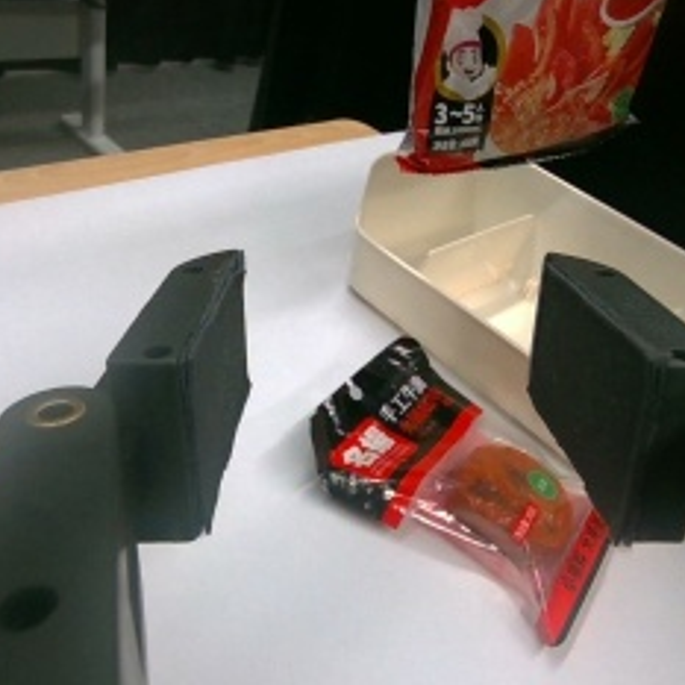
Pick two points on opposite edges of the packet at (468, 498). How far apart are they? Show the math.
Actual size ≈ 15.0 cm
Endpoints: (339, 390), (583, 594)
Size in pixels = sqrt((583 - 339)^2 + (594 - 390)^2) = 318 px
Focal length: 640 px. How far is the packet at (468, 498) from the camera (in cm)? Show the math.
Depth = focal length * actual size / size in pixels = 640 * 15.0 / 318 = 30.2 cm
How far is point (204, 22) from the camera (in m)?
2.46
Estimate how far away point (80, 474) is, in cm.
6.3
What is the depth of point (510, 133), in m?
0.35
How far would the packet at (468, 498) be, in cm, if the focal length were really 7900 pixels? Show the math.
Depth = focal length * actual size / size in pixels = 7900 * 15.0 / 318 = 372.6 cm
